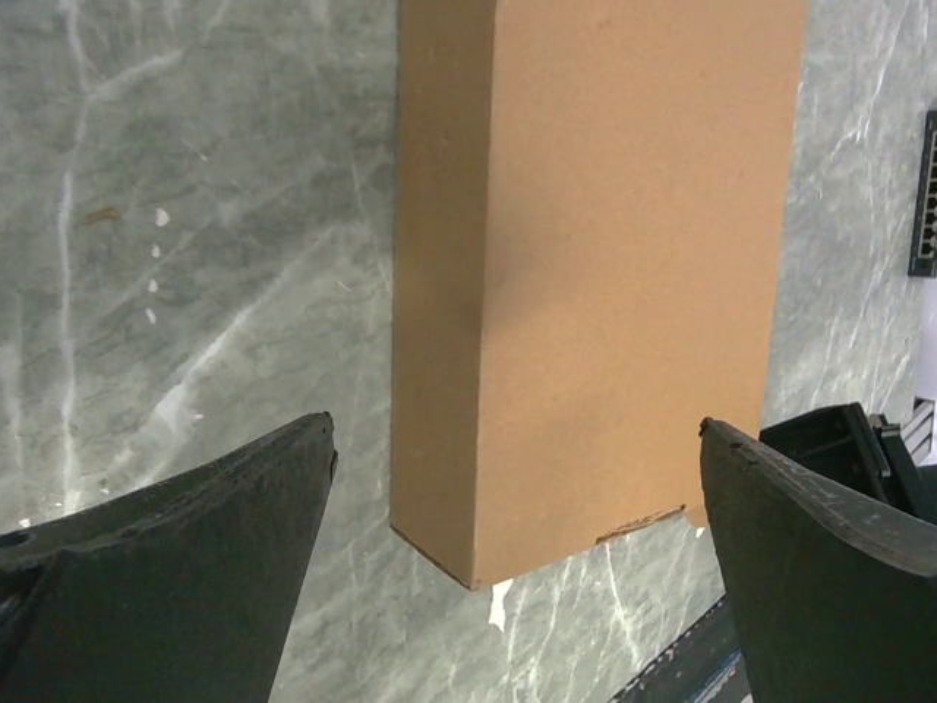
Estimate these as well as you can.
Input: lateral offset of the box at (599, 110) from the gripper fingers?
(A) 25 mm right
(B) 25 mm left
Output: (A)
Input: how far ahead of the gripper tips is the box along its axis
(A) 59 mm
(B) 122 mm
Output: (B)
